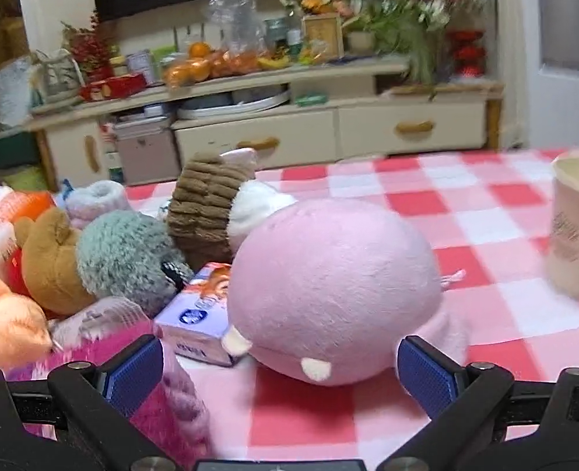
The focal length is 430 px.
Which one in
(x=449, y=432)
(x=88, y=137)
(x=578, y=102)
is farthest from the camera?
(x=88, y=137)

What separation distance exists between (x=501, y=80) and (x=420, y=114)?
0.913 feet

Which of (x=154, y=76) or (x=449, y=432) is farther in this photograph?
(x=154, y=76)

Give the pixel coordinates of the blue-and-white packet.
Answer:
(202, 323)

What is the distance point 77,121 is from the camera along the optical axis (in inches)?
48.50

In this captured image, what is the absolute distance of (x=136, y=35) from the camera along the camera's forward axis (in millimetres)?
1347

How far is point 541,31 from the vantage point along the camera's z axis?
1.008 m

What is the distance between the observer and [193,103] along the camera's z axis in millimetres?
1228

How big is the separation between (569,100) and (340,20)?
2.327 feet

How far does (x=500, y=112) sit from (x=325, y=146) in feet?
1.743

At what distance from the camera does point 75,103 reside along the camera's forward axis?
1.236 metres

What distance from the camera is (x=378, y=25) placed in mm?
1134

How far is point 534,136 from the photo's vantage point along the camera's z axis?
1.128m

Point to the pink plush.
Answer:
(336,288)

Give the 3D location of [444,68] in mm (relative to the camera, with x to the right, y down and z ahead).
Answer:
(432, -466, 1117)

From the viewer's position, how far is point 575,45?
3.220ft

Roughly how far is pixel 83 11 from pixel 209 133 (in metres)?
0.744

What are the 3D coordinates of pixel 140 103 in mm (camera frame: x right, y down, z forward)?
(-426, -378, 1177)

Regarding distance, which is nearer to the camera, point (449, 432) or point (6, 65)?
point (449, 432)
